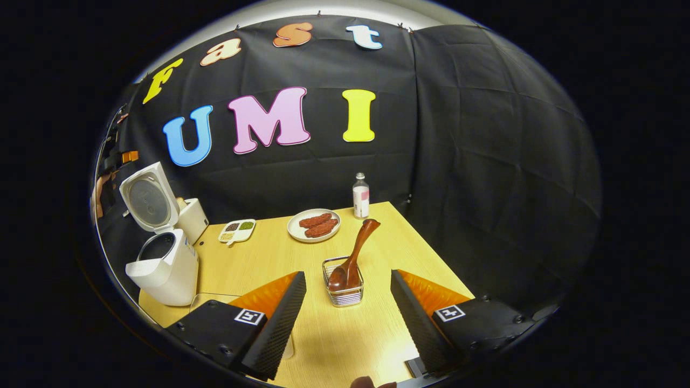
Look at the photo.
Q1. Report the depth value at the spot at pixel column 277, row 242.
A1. Its depth is about 57 cm.

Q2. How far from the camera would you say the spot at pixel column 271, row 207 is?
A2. Its depth is about 82 cm.

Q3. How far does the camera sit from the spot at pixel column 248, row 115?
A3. Close to 61 cm.

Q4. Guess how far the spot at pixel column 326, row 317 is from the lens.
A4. Close to 29 cm.

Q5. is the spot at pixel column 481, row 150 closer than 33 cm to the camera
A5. No.

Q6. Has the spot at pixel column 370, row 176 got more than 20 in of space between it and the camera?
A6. Yes.

